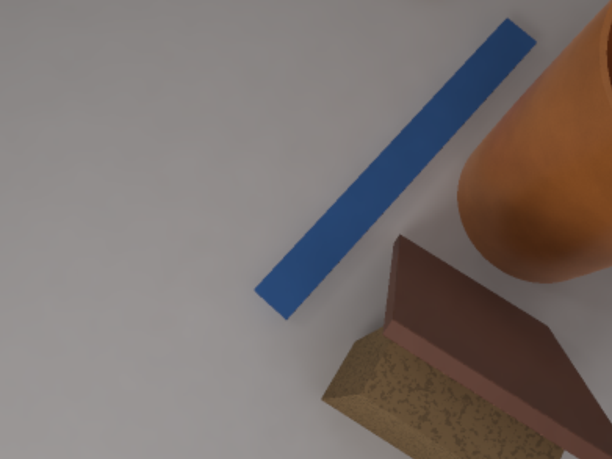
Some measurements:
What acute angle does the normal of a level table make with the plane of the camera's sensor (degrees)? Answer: 73 degrees
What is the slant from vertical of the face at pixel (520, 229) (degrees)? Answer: 1 degree
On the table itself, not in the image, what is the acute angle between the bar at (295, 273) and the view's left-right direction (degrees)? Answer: 49 degrees
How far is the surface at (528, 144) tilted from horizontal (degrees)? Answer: 89 degrees
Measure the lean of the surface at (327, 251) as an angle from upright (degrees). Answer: 90 degrees
